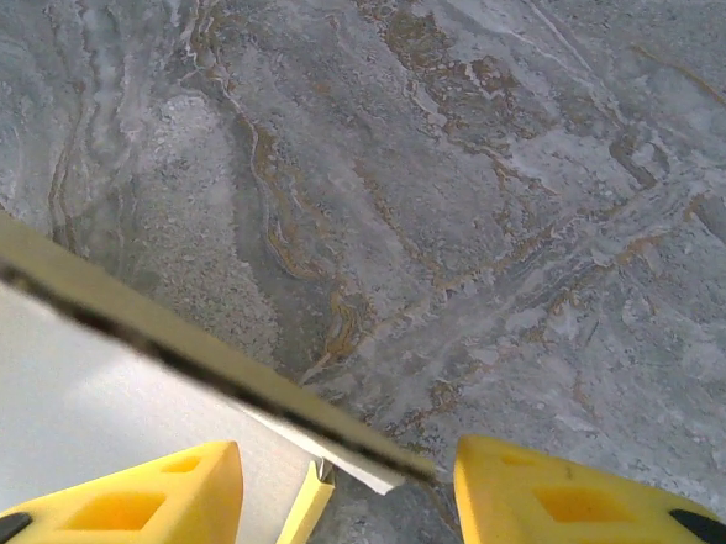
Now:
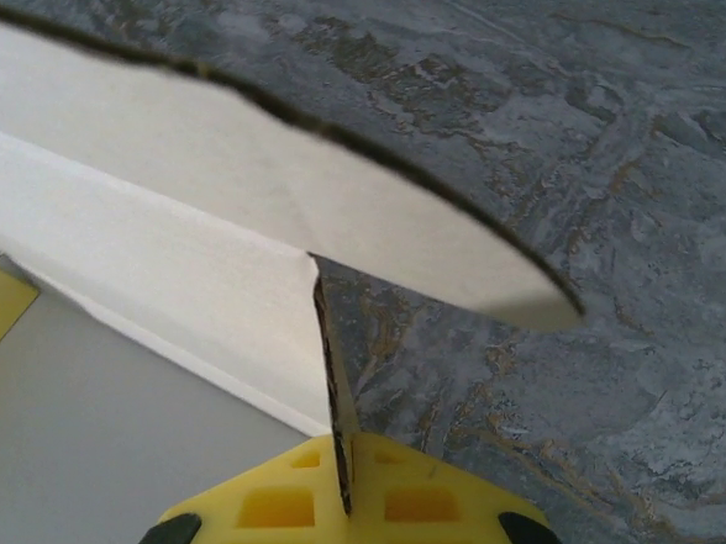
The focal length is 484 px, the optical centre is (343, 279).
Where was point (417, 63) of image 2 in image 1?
[470, 62]
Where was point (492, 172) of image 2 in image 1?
[504, 204]
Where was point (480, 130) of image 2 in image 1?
[509, 155]
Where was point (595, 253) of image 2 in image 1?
[577, 321]
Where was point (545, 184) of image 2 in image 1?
[553, 234]
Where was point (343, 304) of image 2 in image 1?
[315, 293]
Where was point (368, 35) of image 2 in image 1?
[430, 15]
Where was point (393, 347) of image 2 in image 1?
[348, 350]
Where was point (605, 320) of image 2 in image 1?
[560, 390]
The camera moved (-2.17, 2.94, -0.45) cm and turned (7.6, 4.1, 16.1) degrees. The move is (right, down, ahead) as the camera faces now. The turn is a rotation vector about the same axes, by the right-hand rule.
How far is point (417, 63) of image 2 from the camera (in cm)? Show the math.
In image 1: (470, 62)
Lens distortion: small
Without the rotation = (470, 62) rotated by (-7.6, -4.1, -16.1) degrees = (376, 117)
Shift in y = 117 - 63 = 54 px
Pixels from centre = 117 - 279 = -162 px
Depth = (focal length · move down - pixels from centre · move ahead) / shift = (484 · 2.94 - (-162) · (-0.45)) / 54 = (1422.96 - 72.9) / 54 = 1350.06 / 54 = 25.0 cm
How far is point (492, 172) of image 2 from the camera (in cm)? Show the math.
In image 1: (504, 204)
Lens distortion: small
Without the rotation = (504, 204) rotated by (-7.6, -4.1, -16.1) degrees = (447, 233)
Shift in y = 233 - 172 = 61 px
Pixels from centre = 233 - 279 = -46 px
Depth = (focal length · move down - pixels from centre · move ahead) / shift = (484 · 2.94 - (-46) · (-0.45)) / 61 = (1422.96 - 20.7) / 61 = 1402.26 / 61 = 23.0 cm
